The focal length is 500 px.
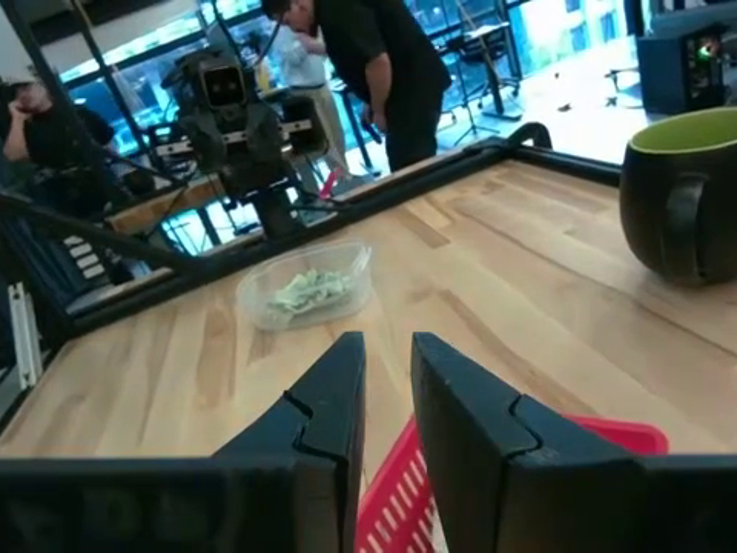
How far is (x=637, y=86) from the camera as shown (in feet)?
12.491

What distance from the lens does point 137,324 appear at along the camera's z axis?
68.3 cm

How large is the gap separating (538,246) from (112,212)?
1633 mm

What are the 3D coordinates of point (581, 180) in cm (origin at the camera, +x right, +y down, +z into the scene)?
(25.4, -11.5, 60.6)

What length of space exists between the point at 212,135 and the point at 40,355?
421 mm

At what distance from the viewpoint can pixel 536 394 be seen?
0.322 m

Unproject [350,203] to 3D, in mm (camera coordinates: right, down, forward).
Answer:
(-28, -114, 785)

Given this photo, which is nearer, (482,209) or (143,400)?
(143,400)

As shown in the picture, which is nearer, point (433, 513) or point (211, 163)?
point (433, 513)

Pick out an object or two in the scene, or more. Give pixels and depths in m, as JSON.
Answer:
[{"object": "tub", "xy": [304, 289], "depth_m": 0.517}]

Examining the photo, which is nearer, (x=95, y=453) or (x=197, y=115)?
(x=95, y=453)

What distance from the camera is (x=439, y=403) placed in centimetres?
8.9

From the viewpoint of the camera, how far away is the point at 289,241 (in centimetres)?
73.8

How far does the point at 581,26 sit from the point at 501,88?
0.868m

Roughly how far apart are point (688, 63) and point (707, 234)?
338.4 cm

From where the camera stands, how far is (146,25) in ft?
14.045

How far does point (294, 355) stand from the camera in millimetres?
465

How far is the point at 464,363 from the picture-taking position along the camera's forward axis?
9.1 centimetres
